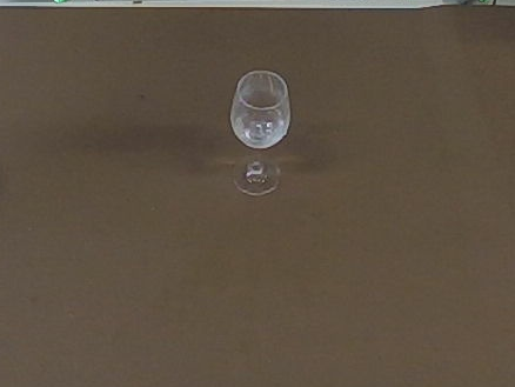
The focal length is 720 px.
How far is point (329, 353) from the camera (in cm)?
89.6
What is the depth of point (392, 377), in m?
0.879
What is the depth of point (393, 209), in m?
1.018
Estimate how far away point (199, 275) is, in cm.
95.2
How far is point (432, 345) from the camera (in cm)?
90.4
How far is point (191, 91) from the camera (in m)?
1.138
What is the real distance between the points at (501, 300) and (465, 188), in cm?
17.3
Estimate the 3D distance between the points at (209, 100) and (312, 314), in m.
0.379
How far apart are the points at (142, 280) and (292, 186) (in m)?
0.253
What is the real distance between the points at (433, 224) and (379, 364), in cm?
22.1
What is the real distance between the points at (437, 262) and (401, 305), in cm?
8.4
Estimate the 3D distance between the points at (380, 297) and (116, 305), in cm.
34.1
